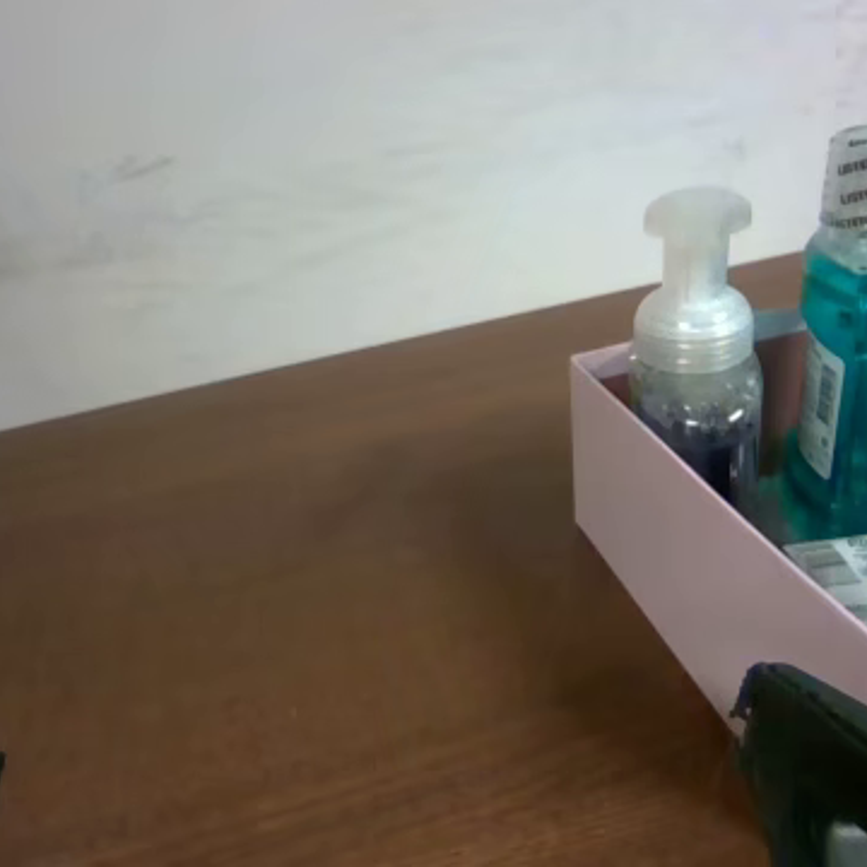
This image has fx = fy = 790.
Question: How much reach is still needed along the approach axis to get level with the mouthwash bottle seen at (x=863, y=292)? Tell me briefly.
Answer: I'd say 214 millimeters.

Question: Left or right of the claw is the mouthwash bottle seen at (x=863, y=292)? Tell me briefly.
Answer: Right, judging by the image.

